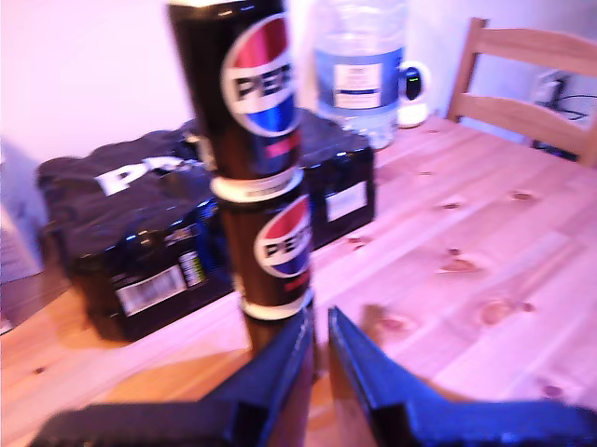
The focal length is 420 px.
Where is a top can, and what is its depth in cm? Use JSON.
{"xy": [230, 42], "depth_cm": 21.1}
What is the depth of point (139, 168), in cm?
52.5
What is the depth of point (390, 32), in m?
0.667
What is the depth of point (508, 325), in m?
0.446
